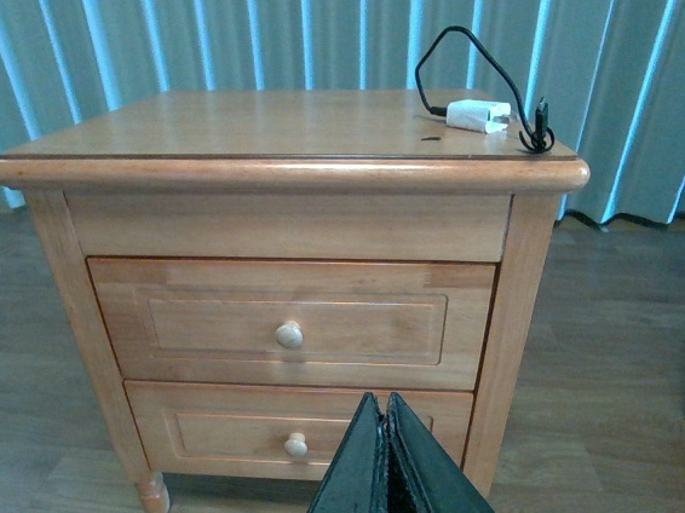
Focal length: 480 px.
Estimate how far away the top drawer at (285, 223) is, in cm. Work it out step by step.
Real size ≈ 36.8 cm
Endpoints: (72, 220), (504, 227)
Apparent size = √((504 - 72)² + (227 - 220)²) = 432 px
Depth = focal length · real size / apparent size = 480 · 36.8 / 432 = 40.9 cm
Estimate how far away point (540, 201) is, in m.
0.38
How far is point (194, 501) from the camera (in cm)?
68.1
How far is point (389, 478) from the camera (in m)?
0.08
